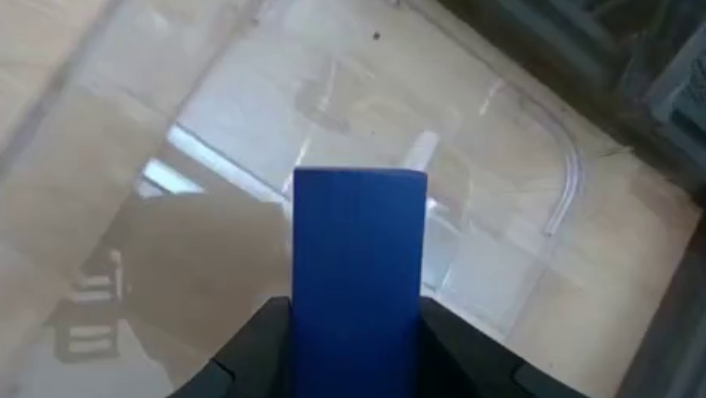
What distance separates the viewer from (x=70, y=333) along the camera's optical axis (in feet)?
0.504

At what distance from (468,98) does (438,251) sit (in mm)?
61

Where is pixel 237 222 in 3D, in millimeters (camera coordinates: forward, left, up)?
(172, 41, -8)

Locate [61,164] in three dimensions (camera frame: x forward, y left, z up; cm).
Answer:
(15.6, 9.5, 1.1)

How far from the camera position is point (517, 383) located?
0.068 meters

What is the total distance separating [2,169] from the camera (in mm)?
150

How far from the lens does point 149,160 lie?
6.48 inches

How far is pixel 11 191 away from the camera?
0.151 meters

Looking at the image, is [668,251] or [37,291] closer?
[37,291]

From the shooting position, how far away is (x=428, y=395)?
0.086 meters

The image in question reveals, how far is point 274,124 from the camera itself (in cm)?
17.9

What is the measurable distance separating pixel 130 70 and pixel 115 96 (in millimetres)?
10

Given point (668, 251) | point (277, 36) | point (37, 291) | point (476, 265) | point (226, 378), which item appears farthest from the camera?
point (668, 251)

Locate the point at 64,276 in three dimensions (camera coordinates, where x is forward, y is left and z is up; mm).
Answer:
(154, 94, -25)

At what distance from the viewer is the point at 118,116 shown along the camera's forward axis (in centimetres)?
16.2

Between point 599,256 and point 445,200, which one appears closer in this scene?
point 445,200

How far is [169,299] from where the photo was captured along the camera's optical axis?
16.4 cm

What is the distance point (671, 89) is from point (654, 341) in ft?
0.344

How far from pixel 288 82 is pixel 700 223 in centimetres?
19.2

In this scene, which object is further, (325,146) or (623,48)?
(623,48)

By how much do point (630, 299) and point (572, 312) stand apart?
30 mm

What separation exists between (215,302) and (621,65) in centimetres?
17.7

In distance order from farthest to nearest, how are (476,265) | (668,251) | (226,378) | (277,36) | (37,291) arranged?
1. (668,251)
2. (476,265)
3. (277,36)
4. (37,291)
5. (226,378)
